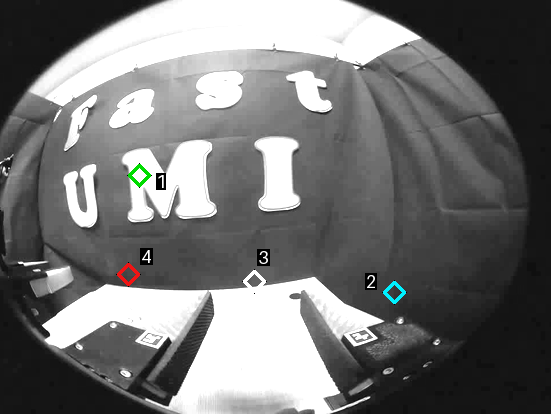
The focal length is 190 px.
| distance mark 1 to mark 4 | 514 mm |
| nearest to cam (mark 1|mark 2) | mark 1 |
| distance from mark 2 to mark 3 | 694 mm |
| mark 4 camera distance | 585 mm |
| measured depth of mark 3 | 754 mm |
